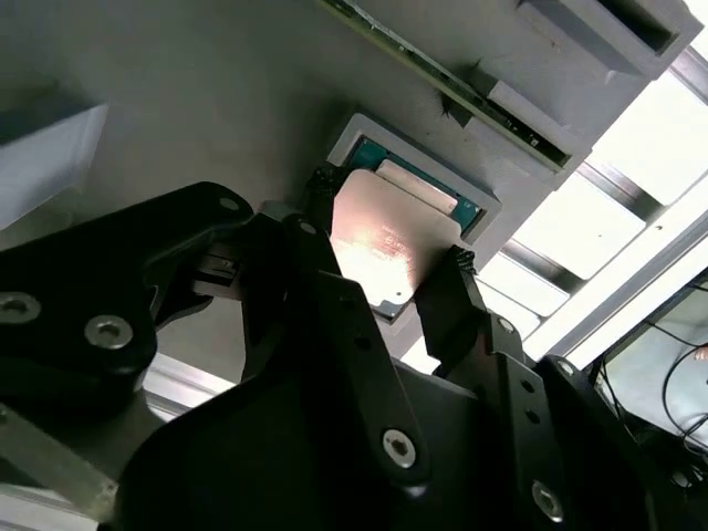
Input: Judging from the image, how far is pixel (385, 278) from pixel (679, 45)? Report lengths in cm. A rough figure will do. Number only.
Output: 10
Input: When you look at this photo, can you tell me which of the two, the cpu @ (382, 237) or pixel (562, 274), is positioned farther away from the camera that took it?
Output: pixel (562, 274)
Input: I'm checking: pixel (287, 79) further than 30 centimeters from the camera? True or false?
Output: False
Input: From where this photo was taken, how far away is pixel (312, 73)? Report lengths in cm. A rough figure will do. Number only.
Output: 13
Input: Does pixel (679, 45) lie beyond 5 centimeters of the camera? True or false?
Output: True
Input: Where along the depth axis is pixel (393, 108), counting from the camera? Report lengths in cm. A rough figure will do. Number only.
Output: 14
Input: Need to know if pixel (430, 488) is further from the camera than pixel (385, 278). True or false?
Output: False
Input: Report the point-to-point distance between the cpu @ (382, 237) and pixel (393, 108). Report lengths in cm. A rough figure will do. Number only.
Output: 4
